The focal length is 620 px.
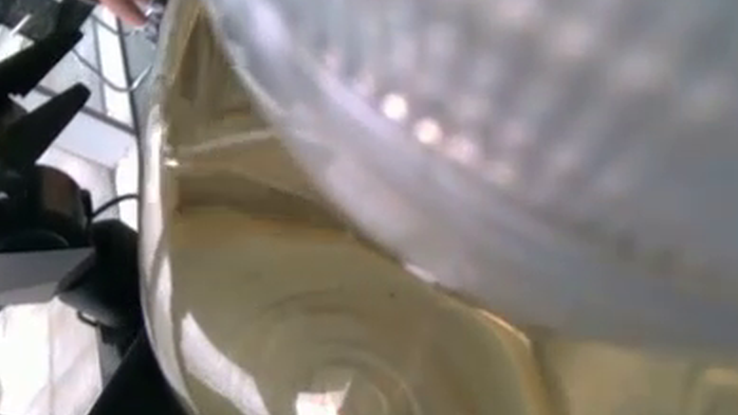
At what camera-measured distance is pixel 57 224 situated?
16.43 inches

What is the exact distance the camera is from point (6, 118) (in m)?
0.378

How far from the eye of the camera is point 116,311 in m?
0.474

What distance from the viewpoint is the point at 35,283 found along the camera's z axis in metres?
0.424

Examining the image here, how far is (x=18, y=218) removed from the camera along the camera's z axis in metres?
0.403

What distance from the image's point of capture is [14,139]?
36.9 centimetres

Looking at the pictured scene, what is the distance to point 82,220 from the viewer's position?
1.432 ft

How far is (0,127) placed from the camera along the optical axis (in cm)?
37.3

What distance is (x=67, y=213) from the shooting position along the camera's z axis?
423 mm
